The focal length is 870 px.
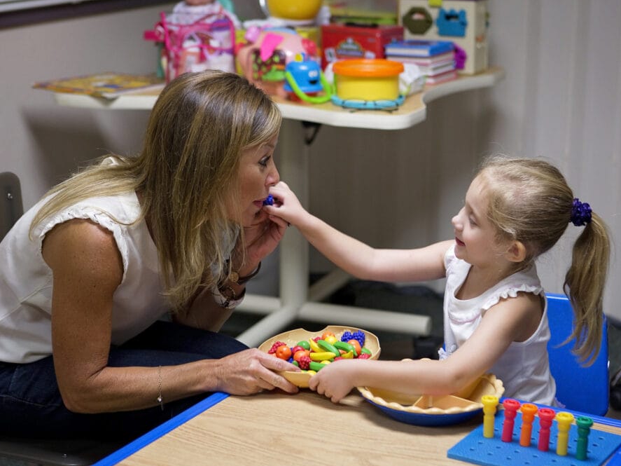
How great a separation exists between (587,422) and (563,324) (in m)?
0.53

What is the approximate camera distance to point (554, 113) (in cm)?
302

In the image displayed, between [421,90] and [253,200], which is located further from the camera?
[421,90]

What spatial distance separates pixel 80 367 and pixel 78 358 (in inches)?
0.6

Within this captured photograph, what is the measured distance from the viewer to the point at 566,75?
9.75 ft

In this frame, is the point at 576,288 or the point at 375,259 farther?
the point at 375,259

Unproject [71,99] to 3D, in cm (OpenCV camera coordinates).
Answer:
(-70, -39, 253)

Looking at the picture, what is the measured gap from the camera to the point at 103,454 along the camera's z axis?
1424 mm

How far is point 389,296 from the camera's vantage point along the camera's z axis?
336 cm

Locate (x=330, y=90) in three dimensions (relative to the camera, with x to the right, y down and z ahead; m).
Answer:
(0.06, -0.41, 2.50)

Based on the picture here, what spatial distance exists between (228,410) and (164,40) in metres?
1.74

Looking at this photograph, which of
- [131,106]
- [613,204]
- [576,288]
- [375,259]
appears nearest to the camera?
[576,288]

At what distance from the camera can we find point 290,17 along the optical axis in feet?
9.12

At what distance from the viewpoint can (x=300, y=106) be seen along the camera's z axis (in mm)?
2402

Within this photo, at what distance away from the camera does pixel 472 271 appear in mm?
1506

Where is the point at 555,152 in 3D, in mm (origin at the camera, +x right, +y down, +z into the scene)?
(852, -280, 3046)

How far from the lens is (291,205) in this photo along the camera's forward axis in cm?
160

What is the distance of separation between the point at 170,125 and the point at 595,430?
759 millimetres

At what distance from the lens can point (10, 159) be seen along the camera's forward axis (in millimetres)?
2719

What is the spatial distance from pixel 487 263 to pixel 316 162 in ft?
6.87

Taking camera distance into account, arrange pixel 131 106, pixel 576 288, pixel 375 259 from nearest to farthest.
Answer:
pixel 576 288
pixel 375 259
pixel 131 106

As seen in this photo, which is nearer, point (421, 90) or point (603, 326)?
point (603, 326)

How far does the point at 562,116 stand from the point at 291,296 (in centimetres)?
112
